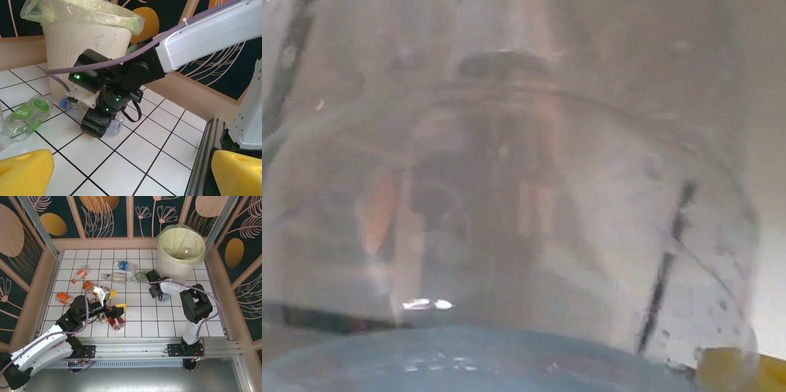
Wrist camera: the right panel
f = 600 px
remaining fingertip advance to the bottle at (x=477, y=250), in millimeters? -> 30 millimeters
